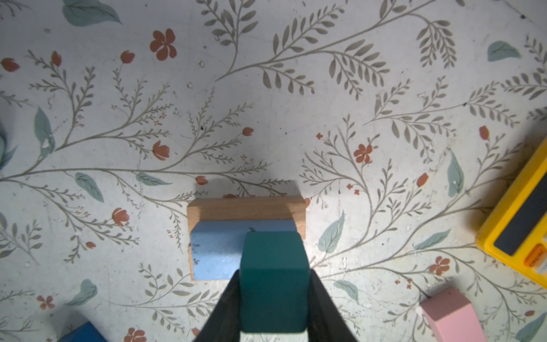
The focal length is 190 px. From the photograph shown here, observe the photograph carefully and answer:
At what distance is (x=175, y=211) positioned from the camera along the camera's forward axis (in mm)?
134

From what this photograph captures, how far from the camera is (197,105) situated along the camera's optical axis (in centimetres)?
12.3

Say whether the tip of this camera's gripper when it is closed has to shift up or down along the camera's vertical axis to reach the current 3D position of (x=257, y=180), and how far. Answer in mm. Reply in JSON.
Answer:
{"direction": "up", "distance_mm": 45}

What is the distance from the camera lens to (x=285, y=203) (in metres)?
0.122

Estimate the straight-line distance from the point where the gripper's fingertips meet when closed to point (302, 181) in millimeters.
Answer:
63

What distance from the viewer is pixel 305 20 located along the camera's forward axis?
0.117 meters

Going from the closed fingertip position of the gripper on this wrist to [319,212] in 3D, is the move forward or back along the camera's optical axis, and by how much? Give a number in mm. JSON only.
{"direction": "forward", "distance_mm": 44}

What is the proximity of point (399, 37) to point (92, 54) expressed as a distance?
0.189 metres

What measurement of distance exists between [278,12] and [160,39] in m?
0.073

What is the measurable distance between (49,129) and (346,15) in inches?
7.81

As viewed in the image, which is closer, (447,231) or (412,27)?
(412,27)

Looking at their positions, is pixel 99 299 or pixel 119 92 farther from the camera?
pixel 99 299

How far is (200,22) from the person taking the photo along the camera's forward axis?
0.115 metres

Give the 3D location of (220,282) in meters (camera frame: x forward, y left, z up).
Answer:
(0.145, 0.041, -0.079)

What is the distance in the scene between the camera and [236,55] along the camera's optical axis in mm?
119

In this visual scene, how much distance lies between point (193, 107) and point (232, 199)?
60 millimetres

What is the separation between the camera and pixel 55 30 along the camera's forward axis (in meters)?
0.113

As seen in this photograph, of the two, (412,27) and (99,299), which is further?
(99,299)

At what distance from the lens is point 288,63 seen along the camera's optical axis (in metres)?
0.121

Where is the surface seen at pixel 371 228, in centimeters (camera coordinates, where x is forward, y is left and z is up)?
(14.2, -7.2, -4.0)

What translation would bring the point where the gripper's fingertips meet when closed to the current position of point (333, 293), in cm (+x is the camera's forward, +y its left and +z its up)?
(5.6, -4.7, -3.9)

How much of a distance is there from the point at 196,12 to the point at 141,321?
0.681 ft

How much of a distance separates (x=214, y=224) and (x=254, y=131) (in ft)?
0.197

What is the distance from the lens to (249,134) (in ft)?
0.418

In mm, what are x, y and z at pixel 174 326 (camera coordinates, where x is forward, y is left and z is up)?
(150, 78, -114)
